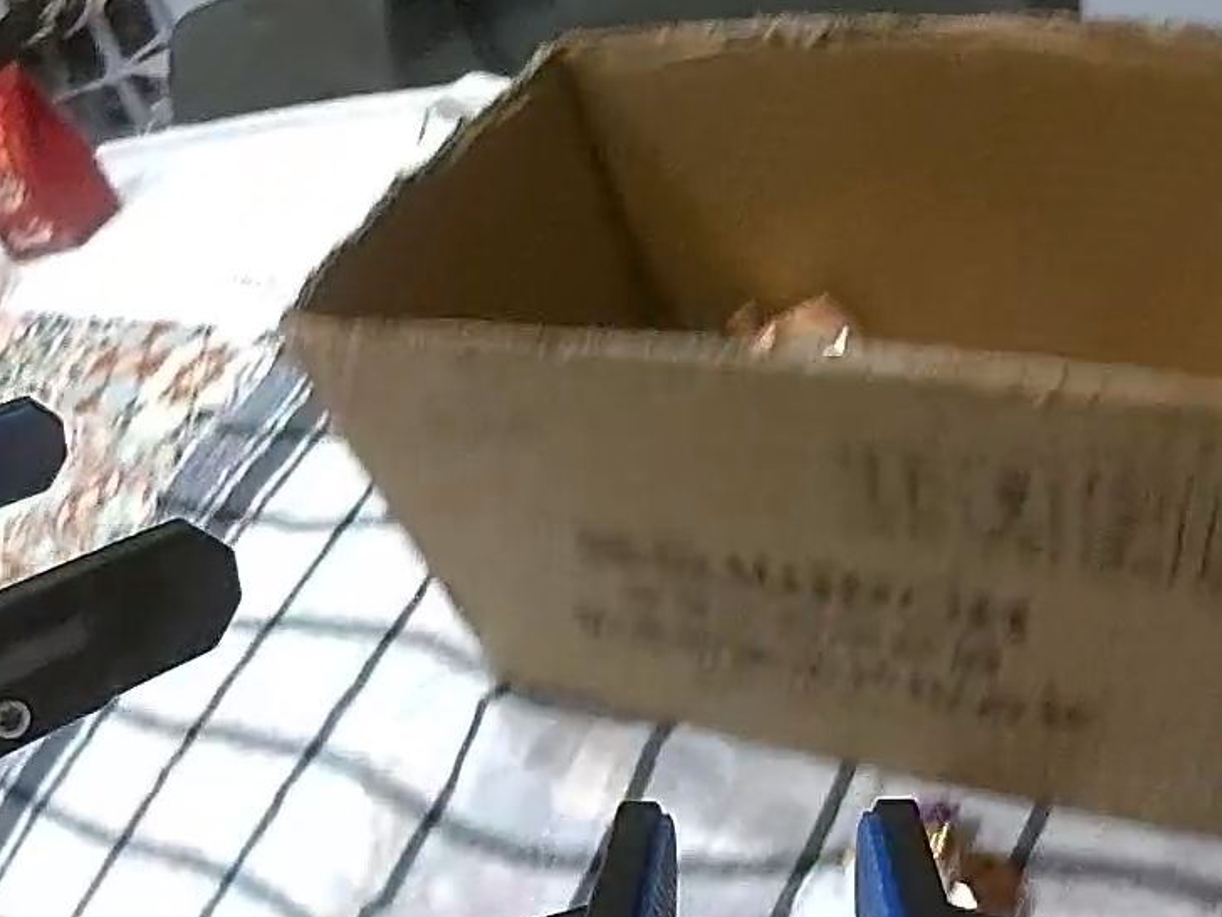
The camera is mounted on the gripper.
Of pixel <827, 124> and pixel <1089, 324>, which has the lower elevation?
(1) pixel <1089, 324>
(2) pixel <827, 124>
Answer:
1
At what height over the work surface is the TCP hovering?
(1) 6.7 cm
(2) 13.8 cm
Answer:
2
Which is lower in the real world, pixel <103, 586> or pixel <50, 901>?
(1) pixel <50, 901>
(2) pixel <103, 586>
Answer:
1
